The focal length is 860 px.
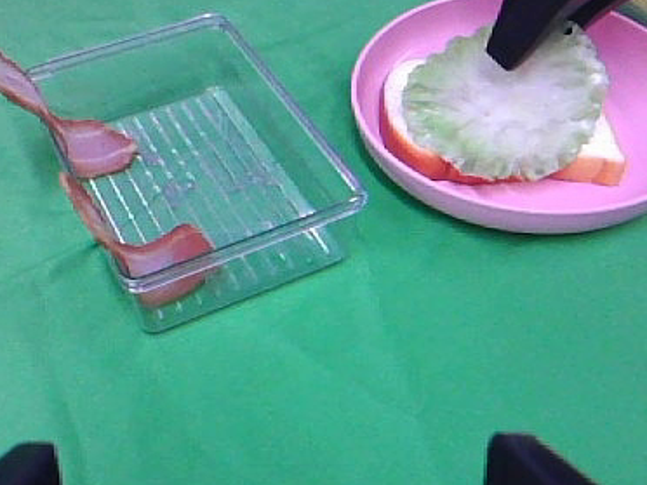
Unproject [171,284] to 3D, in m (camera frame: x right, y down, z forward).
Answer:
(-0.075, 0.021, 0.420)

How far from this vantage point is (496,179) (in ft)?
1.634

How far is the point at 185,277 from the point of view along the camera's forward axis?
421 mm

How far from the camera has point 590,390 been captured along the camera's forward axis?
42.3 centimetres

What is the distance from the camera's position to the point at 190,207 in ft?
1.637

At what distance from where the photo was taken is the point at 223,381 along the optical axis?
42.0 centimetres

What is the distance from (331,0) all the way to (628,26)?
8.18 inches

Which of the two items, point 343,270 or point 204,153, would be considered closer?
point 343,270

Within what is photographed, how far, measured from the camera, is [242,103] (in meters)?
0.552

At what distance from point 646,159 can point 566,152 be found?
58 millimetres

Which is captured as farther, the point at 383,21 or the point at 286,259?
the point at 383,21

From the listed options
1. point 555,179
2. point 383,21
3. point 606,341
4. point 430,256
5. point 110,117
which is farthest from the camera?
point 383,21

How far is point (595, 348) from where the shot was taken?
0.440 m

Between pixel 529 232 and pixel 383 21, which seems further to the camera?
pixel 383 21

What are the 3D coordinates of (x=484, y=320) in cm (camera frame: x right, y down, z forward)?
(8.3, 4.1, 44.9)

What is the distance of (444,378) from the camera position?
1.392ft

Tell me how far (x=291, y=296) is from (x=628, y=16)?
1.143 feet

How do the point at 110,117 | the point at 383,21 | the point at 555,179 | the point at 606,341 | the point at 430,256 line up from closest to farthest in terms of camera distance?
1. the point at 606,341
2. the point at 430,256
3. the point at 555,179
4. the point at 110,117
5. the point at 383,21

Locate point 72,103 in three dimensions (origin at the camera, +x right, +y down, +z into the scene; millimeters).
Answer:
(-157, -87, 532)

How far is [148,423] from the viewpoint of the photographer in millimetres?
402

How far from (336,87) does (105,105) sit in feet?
0.500

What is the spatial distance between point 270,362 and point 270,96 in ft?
0.548

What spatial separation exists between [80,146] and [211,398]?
0.198m
